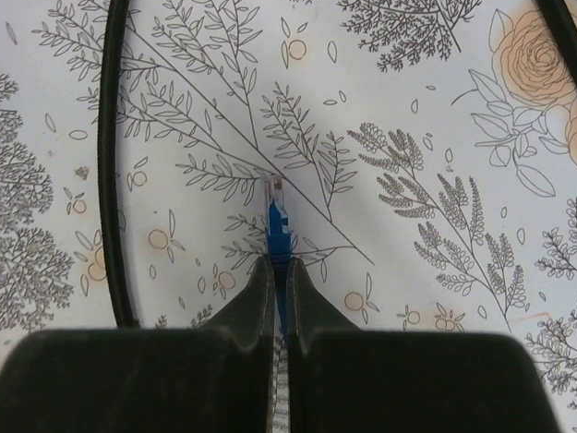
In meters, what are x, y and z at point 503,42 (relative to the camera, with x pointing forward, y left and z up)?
(0.145, -0.086, 0.070)

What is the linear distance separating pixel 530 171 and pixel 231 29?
0.447 ft

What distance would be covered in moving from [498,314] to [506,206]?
0.157 ft

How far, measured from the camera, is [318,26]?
0.471ft

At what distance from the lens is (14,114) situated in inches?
5.75

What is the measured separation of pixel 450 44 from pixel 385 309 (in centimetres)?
11.3

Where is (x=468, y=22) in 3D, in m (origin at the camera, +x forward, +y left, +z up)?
(0.144, -0.072, 0.077)

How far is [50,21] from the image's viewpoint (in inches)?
5.58

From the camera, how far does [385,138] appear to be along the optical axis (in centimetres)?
14.9

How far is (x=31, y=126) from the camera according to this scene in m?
0.147

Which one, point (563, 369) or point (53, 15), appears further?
point (563, 369)

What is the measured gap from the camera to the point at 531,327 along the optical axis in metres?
0.160

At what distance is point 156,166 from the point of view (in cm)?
14.9

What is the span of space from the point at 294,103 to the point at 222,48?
0.036 metres

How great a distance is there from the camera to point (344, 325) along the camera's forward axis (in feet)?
0.268

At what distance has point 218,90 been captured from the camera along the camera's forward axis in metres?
0.146

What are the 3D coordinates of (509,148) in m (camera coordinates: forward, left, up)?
(0.150, -0.092, 0.028)

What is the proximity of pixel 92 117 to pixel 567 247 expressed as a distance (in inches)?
8.18

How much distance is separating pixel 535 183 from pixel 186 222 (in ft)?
0.485

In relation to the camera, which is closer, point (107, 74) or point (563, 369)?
point (107, 74)
